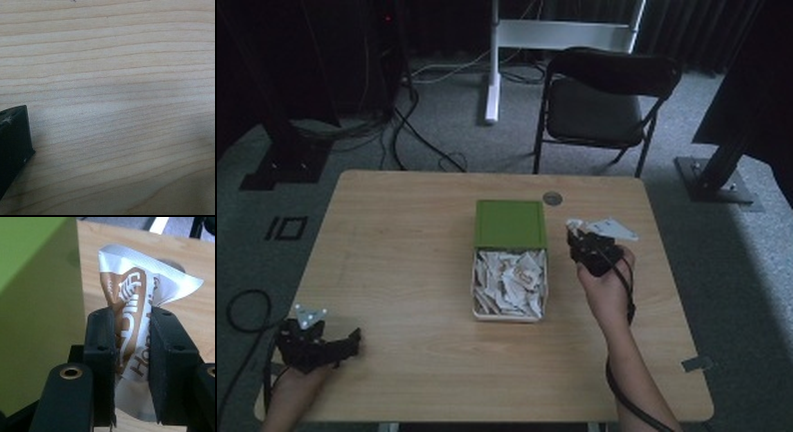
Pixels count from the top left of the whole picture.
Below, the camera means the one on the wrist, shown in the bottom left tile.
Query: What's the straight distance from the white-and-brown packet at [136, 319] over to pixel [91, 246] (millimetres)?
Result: 289 mm.
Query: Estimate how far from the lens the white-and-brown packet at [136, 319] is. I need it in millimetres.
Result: 99 mm.
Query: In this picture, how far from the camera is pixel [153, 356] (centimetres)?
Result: 9.2 cm.
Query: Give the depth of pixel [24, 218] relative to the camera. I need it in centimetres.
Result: 16.2 cm.
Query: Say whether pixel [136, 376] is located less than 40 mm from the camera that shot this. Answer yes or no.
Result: No.
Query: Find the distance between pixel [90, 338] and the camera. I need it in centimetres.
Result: 8.4 cm.
